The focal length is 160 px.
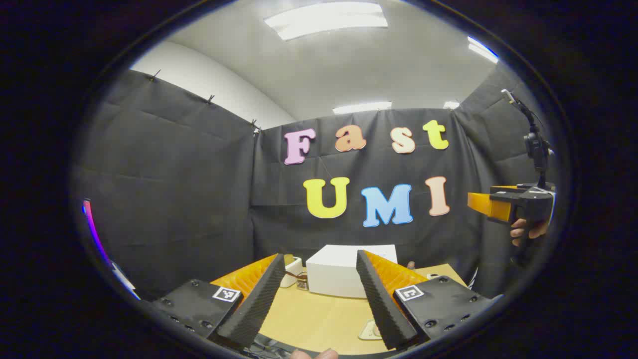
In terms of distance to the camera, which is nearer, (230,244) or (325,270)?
(325,270)

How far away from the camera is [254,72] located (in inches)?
77.52

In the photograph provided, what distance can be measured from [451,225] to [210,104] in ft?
7.715

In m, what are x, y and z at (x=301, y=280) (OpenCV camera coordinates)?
(-0.104, 0.650, 0.766)

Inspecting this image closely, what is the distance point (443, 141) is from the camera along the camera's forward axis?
1.026m

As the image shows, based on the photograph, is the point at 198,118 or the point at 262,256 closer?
the point at 198,118

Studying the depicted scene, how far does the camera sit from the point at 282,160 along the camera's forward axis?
55.44 inches

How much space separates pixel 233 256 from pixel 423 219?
149.7 cm

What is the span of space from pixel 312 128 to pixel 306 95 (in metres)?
1.999

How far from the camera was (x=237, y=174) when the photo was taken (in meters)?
1.258

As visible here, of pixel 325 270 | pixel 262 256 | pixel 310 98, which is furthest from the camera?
pixel 310 98

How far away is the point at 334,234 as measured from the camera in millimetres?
1150

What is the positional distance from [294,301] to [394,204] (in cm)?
99.4

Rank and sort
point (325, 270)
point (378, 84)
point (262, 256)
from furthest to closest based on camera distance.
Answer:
point (378, 84) > point (262, 256) > point (325, 270)

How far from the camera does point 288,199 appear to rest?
4.196 ft

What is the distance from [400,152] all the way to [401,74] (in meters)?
2.033

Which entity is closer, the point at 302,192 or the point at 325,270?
the point at 325,270

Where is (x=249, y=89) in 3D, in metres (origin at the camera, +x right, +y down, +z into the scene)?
(-1.263, -1.918, 2.219)

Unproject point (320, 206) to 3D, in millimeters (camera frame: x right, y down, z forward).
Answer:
(9, 207, 1218)

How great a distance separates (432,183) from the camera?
1.014 m

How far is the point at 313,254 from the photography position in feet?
3.761

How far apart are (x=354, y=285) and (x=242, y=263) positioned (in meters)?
0.929

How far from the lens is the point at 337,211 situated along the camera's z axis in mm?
1185
